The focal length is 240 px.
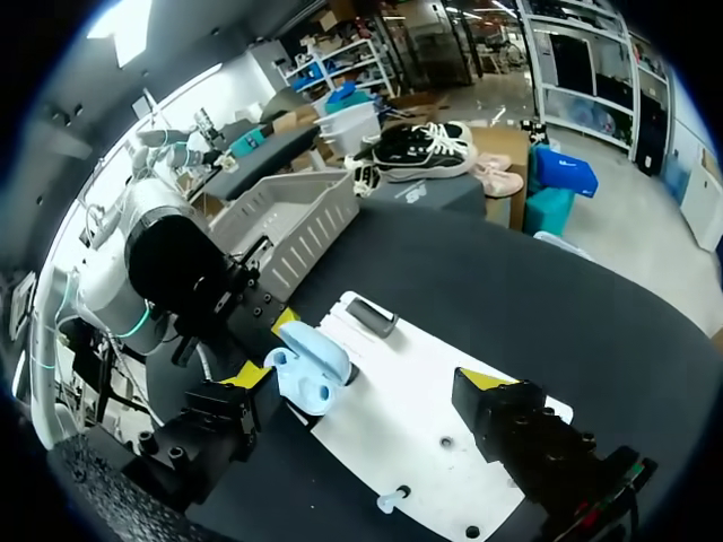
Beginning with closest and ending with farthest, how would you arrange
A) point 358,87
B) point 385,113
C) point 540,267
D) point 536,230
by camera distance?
point 540,267, point 536,230, point 385,113, point 358,87

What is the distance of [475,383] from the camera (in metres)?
0.081

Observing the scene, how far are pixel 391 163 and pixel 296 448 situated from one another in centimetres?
65.7

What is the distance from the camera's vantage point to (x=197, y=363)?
354 mm

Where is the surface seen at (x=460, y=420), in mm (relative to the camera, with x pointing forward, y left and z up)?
(174, -83, -121)

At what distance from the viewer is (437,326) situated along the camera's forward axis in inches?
9.59

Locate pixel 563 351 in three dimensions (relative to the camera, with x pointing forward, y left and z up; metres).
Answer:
(0.171, -0.196, -0.068)

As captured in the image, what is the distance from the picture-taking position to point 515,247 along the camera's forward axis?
0.259 m

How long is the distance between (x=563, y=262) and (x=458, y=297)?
14.9 centimetres

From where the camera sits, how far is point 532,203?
81.7 cm

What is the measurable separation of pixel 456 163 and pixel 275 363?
24.77 inches

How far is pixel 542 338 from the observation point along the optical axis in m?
0.189

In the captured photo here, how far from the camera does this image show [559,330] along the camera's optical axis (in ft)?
0.603

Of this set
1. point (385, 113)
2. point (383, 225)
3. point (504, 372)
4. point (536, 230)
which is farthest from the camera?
point (385, 113)

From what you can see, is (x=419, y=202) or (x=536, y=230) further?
(x=536, y=230)

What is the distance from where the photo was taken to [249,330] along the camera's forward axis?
15.1 centimetres

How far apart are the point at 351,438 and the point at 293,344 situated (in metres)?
0.138

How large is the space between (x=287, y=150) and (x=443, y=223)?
1151 millimetres

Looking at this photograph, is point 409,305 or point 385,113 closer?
point 409,305

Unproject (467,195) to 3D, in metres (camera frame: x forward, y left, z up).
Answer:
(0.545, -0.258, 0.226)

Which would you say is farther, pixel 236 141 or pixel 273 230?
pixel 236 141

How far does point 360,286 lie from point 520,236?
0.227 meters

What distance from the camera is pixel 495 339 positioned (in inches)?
8.30
